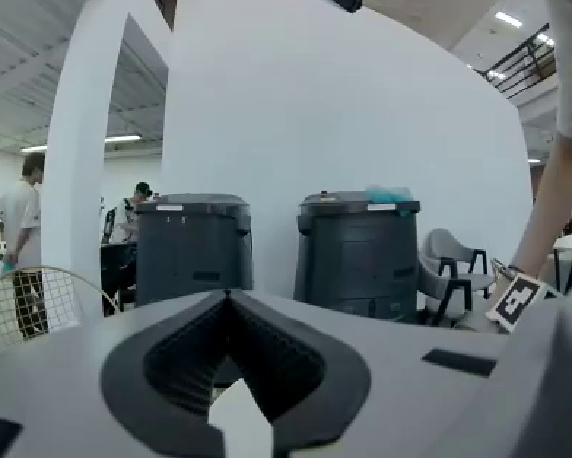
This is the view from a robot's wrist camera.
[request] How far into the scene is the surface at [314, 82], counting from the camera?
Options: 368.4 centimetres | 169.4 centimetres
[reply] 169.4 centimetres
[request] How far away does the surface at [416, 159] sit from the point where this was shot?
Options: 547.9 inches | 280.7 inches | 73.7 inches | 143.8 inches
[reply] 73.7 inches
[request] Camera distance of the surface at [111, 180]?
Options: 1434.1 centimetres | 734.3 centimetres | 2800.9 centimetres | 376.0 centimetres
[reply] 376.0 centimetres
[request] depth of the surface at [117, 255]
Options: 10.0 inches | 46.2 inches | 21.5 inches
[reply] 46.2 inches
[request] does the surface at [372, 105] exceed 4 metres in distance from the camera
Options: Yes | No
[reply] No
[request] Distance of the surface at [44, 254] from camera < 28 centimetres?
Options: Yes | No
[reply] No
